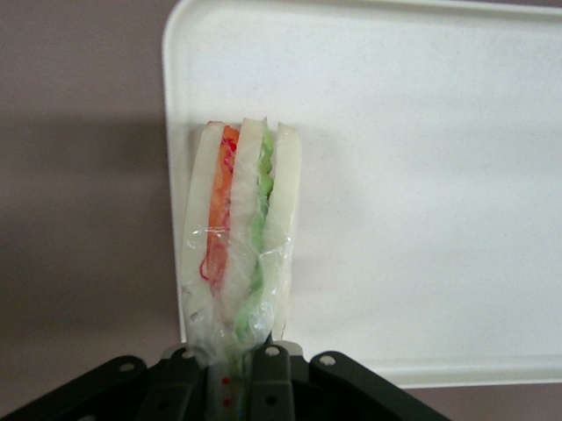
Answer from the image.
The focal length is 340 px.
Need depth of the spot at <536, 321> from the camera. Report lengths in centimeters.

It's about 27cm away.

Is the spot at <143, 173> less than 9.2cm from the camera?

no

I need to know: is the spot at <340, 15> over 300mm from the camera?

no

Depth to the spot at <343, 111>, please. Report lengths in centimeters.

Looks like 20cm.

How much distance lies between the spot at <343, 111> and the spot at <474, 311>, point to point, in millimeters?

Roughly 187mm in a straight line.

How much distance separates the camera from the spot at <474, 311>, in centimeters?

It's 26cm away.

